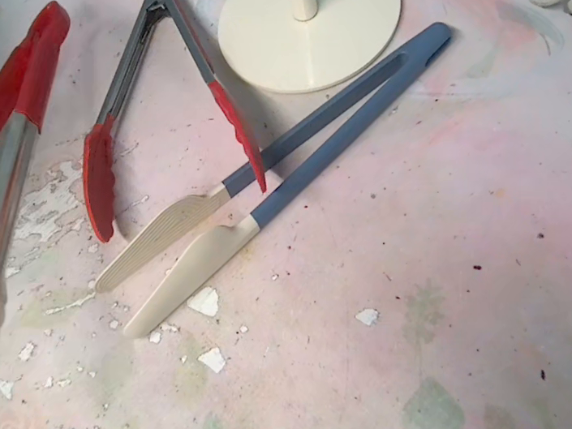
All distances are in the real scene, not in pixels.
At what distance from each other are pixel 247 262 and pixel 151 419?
0.108 m

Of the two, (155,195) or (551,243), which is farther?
(155,195)

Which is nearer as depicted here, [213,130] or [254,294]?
[254,294]

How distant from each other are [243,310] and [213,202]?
0.241ft

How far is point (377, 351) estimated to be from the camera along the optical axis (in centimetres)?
32.4

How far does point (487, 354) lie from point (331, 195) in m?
0.127

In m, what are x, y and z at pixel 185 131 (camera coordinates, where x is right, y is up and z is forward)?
(-0.078, 0.059, 0.412)

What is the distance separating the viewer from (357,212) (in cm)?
36.2

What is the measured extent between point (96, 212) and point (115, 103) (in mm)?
98

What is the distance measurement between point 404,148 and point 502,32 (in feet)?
0.360

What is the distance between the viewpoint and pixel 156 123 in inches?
16.51

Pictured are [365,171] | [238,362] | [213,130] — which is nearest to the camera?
[238,362]

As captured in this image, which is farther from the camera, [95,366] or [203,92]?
[203,92]

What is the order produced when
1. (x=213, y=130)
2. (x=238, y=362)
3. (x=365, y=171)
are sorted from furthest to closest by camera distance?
(x=213, y=130) → (x=365, y=171) → (x=238, y=362)

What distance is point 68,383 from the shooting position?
0.341 m

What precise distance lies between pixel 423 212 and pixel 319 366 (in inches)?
4.38

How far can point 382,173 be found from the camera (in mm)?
371

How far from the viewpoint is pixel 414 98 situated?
1.288 ft

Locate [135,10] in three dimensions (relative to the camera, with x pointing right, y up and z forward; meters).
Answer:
(-0.137, 0.171, 0.476)

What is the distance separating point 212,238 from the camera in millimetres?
337

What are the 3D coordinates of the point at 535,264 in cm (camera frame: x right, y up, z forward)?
(13.9, -2.7, 33.3)

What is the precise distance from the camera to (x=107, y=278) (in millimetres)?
353

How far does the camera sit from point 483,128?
374 millimetres
